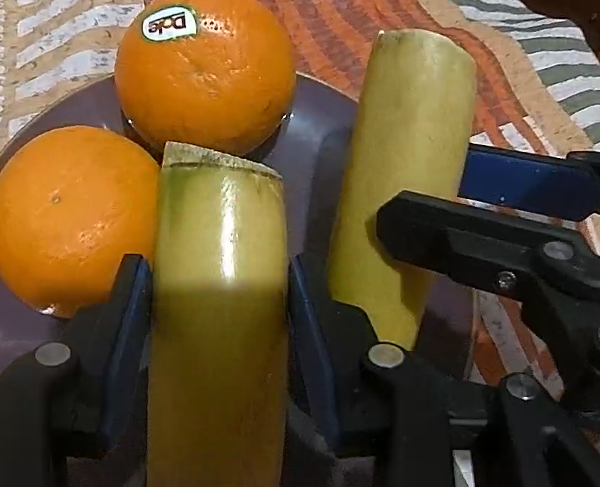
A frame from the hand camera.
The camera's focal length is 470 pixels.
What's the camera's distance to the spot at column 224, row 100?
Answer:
about 5.9in
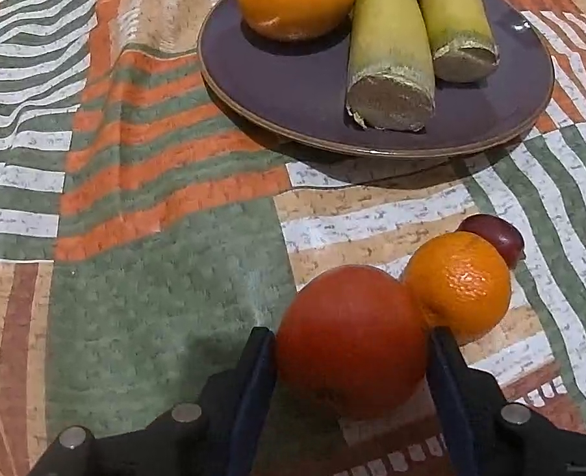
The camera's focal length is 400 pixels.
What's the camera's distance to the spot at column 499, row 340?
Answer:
about 5.1in
